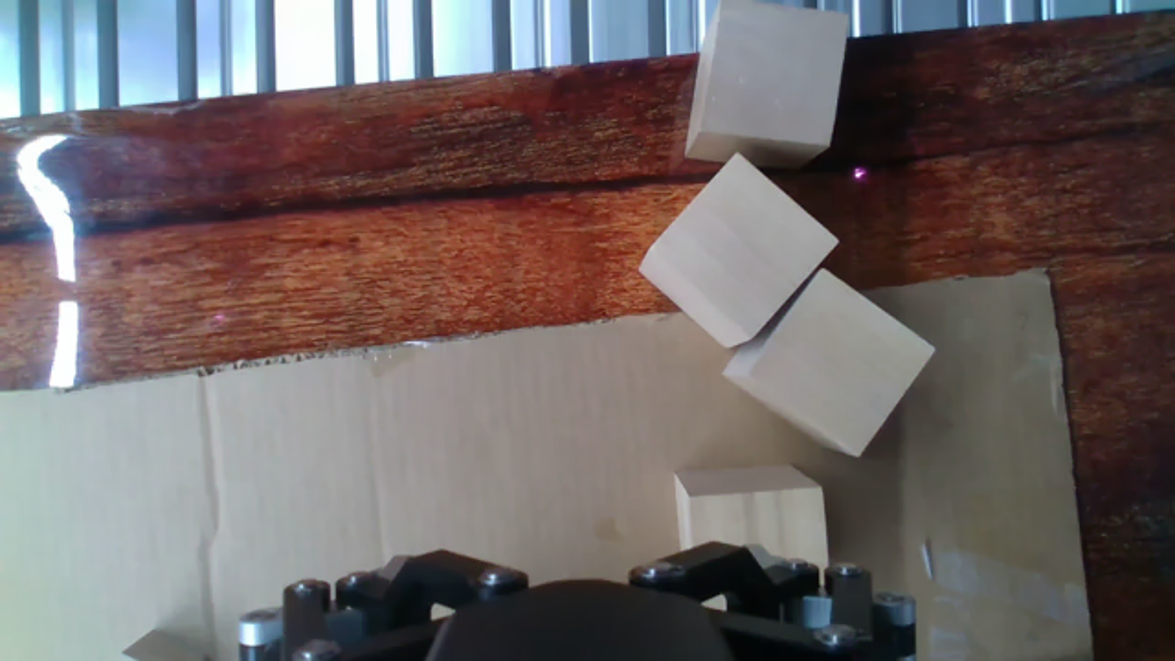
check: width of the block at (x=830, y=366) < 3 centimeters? No
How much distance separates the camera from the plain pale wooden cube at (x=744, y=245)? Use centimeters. The depth is 36.5 centimeters.
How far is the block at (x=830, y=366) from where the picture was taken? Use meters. The depth is 0.362 meters.
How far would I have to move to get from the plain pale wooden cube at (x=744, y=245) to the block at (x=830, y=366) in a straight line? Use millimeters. Looks like 65 millimeters.
